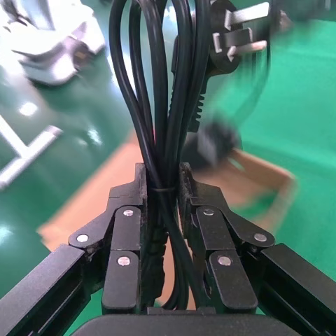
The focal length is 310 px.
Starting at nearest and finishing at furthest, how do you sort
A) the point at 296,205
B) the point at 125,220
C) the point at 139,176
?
the point at 125,220
the point at 139,176
the point at 296,205

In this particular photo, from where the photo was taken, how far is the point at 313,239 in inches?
16.68

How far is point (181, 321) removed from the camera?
7.1 centimetres

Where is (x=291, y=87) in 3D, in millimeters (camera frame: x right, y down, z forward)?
(232, -153, 596)

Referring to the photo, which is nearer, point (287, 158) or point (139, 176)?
point (139, 176)

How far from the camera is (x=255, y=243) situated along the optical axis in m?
0.108

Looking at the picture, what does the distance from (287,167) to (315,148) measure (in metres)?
0.058

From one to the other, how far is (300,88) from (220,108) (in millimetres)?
151

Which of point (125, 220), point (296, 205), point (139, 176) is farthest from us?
point (296, 205)

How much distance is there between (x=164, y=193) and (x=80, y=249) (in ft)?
0.200

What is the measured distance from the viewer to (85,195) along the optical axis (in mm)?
623

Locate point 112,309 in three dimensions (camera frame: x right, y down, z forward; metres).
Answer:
(-0.015, 0.037, 0.078)

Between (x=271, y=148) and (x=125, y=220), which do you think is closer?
(x=125, y=220)

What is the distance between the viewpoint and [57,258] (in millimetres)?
95

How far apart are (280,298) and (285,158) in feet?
1.441

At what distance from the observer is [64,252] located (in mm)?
97

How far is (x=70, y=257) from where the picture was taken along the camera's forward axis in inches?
3.77

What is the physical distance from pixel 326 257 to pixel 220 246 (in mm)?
368

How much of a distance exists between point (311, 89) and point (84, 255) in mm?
590

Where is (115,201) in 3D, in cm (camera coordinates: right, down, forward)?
(-2.2, 1.4, 12.8)

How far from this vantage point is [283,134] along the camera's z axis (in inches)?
21.10

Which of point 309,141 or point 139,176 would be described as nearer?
point 139,176

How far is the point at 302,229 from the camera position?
435mm
